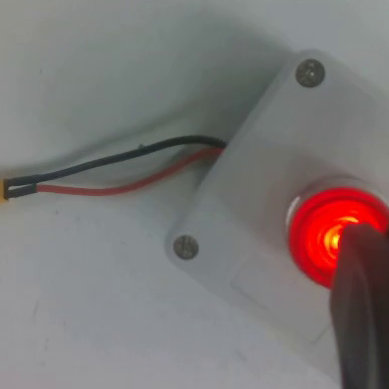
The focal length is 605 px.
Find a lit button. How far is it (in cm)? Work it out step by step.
Position in the image: (331, 226)
Opposite edges: (295, 260), (364, 191)
Span in the image = √((364 − 295)² + (260 − 191)²) = 98 px
Physical span ≈ 2.4 cm
Distance = focal length × physical span / span in the image = 605 × 2.4 / 98 = 14.8 cm
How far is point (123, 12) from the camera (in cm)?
23.5
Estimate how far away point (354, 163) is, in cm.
15.8
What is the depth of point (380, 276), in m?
0.076
